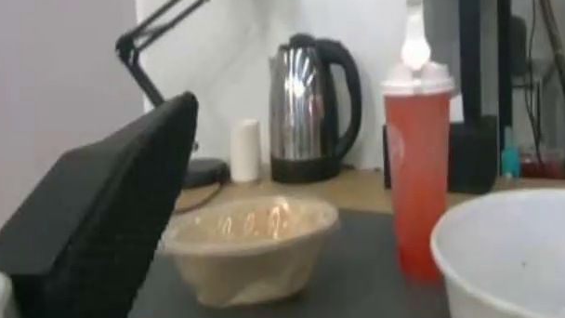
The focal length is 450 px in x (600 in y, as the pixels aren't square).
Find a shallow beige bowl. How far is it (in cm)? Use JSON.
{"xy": [249, 251], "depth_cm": 45.5}
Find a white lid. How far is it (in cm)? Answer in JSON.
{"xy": [416, 74], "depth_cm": 49.2}
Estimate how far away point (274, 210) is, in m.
0.585
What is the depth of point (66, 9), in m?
1.207
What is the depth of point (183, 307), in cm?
50.8
